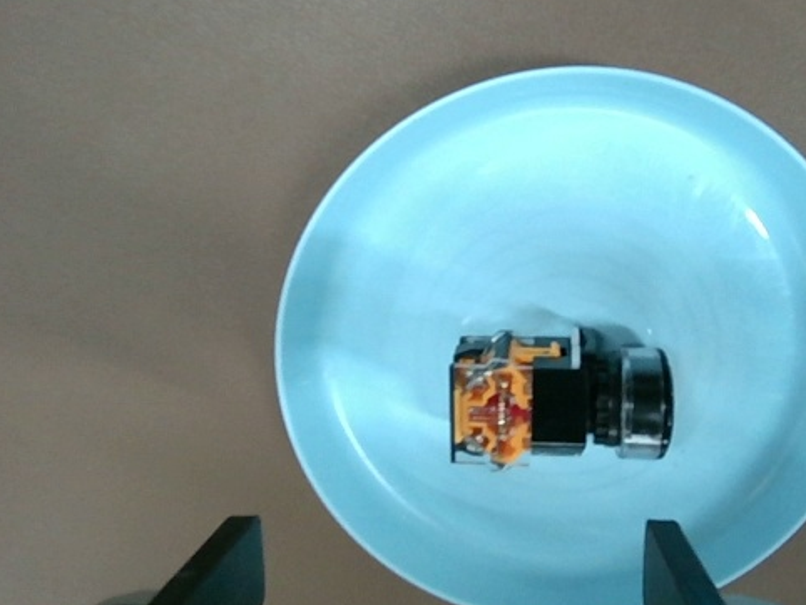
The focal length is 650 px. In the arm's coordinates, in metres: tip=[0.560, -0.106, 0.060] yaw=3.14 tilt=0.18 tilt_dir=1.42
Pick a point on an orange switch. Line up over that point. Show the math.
Orange switch: pixel (556, 405)
Going straight down, the gripper lands at: (469, 432)
Offset right in the image: about 0.029 m
Offset up in the image: about 0.025 m
Image right, in the arm's axes = (cos(yaw), sin(yaw)) = (cos(3.14), sin(3.14)) = (-1.000, 0.002)
Image up, in the arm's axes = (-sin(yaw), cos(yaw)) = (-0.002, -1.000)
Move = offset right * image right + offset up * image up = 0.029 * (-1.000, 0.002) + 0.025 * (-0.002, -1.000) = (-0.029, -0.025) m
Target = tip + move = (0.560, -0.106) + (-0.029, -0.025) = (0.531, -0.131) m
Distance to move = sqrt((-0.029)^2 + (-0.025)^2) = 0.038 m
Lined up before the move (within 0.02 m)? 0.038 >= 0.02, so no
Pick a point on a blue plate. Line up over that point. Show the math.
Blue plate: pixel (754, 219)
Going straight down, the gripper lands at: (469, 432)
Offset right in the image: about 0.091 m
Offset up in the image: about 0.076 m
Image right, in the arm's axes = (cos(yaw), sin(yaw)) = (cos(3.14), sin(3.14)) = (-1.000, 0.002)
Image up, in the arm's axes = (-sin(yaw), cos(yaw)) = (-0.002, -1.000)
Move = offset right * image right + offset up * image up = 0.091 * (-1.000, 0.002) + 0.076 * (-0.002, -1.000) = (-0.091, -0.076) m
Target = tip + move = (0.560, -0.106) + (-0.091, -0.076) = (0.469, -0.182) m
Distance to move = sqrt((-0.091)^2 + (-0.076)^2) = 0.119 m
Lined up before the move (within 0.02 m)? 0.119 >= 0.02, so no
